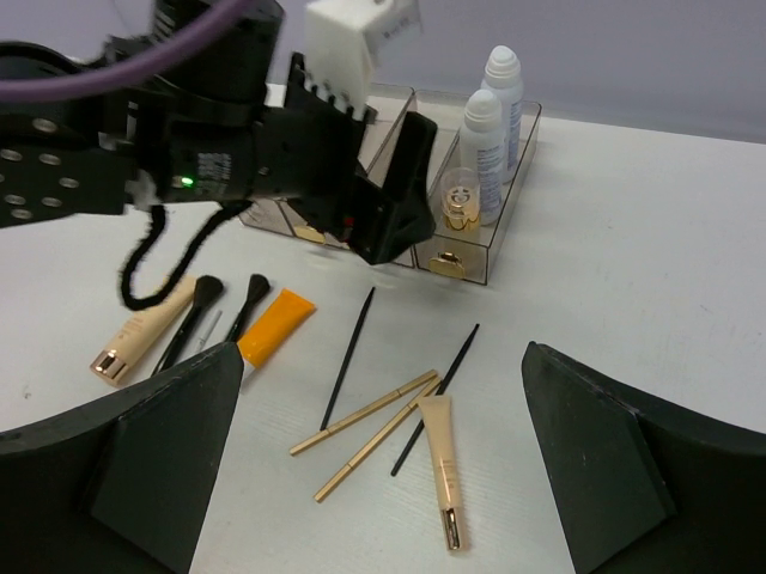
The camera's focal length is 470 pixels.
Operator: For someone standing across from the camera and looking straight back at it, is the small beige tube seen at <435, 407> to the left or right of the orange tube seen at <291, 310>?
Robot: Left.
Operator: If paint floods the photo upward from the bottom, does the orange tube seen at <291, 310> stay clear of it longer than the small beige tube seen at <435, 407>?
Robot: Yes.
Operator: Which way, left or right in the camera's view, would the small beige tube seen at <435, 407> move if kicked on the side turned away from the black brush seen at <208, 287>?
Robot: Left.
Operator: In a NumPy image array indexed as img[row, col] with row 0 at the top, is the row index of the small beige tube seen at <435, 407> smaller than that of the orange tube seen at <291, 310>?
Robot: No.
